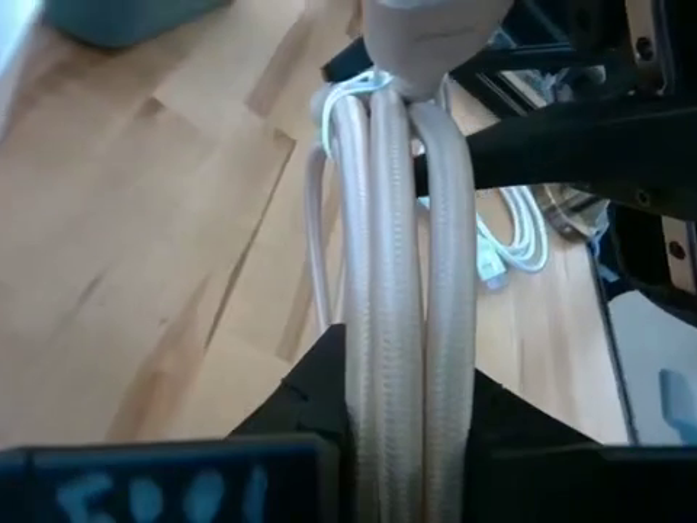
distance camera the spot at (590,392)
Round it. 16in
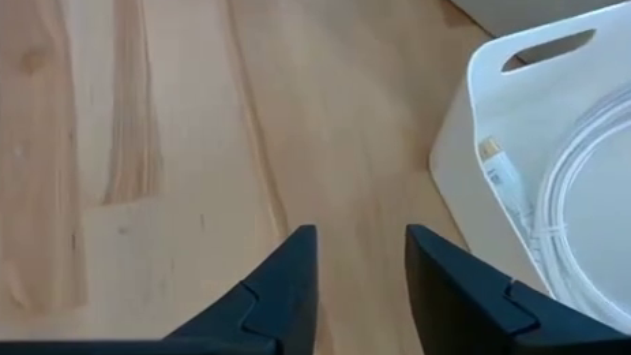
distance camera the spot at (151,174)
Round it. 10in
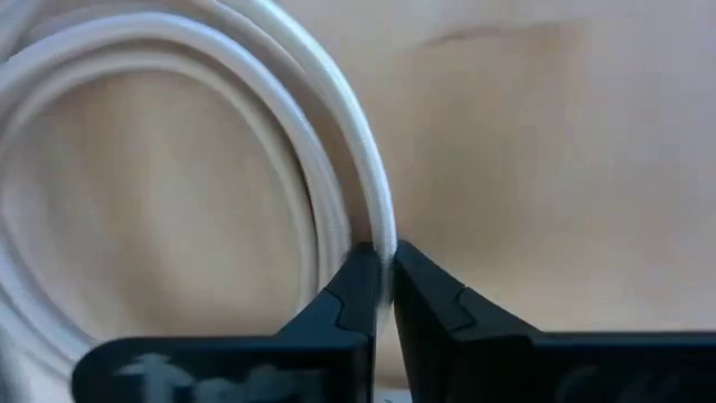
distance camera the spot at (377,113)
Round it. 4in
